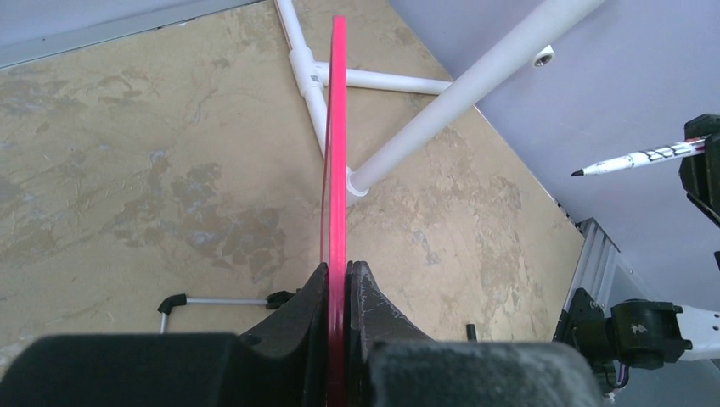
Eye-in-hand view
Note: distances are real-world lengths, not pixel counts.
From the spot at (177, 55) to the spot at (684, 102) it is 763 mm.
When the spot at (177, 55) and the spot at (543, 231) are compared by distance to the camera, the closer is the spot at (177, 55).
The depth of the spot at (568, 197) is 790 mm.
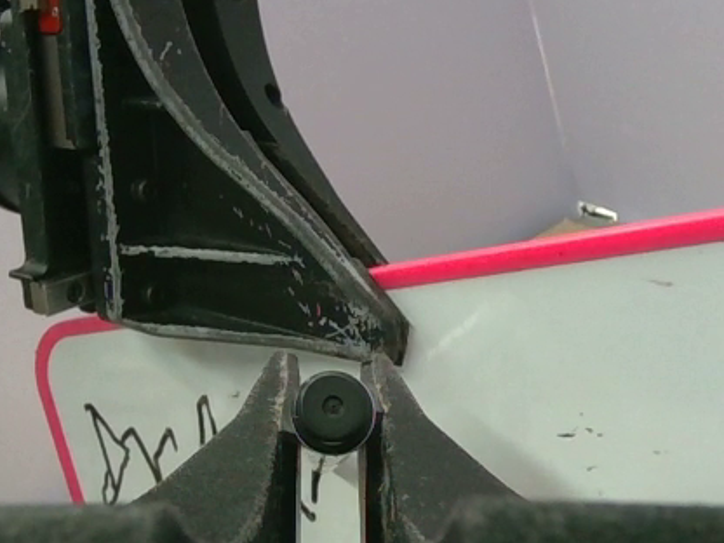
From the spot at (703, 18) to the spot at (40, 463) it is 665 mm.
When the spot at (460, 369) and the spot at (298, 32) are compared by distance to the camera, the closer is the spot at (460, 369).
The depth of the spot at (26, 455) is 658 mm.
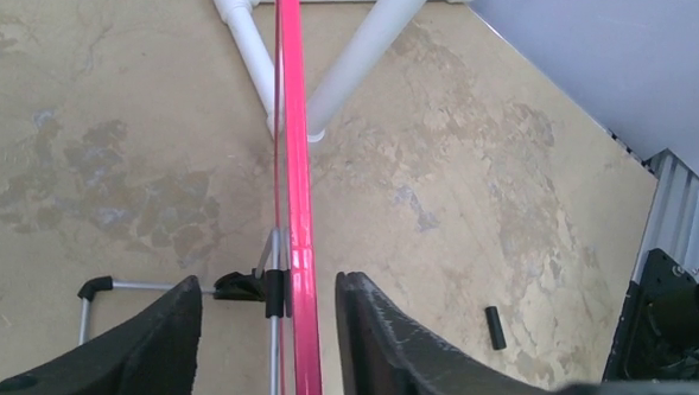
From the spot at (207, 337) to the spot at (141, 387) it is 318 mm.
When the spot at (141, 387) and the spot at (629, 113) are compared by distance to the camera, the closer is the spot at (141, 387).
The depth of the spot at (207, 337) is 383 mm.
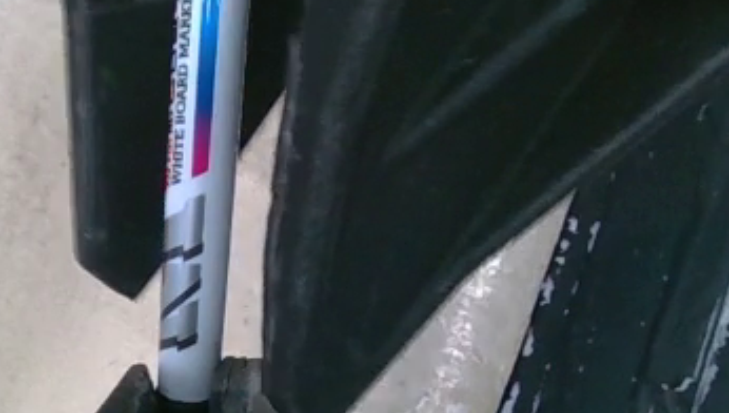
From the spot at (451, 361) to the spot at (266, 9) it is 195 mm.
When the spot at (207, 374) and the spot at (643, 371) are compared by distance to the camera, the closer is the spot at (207, 374).
The depth of the spot at (266, 9) is 143 mm.
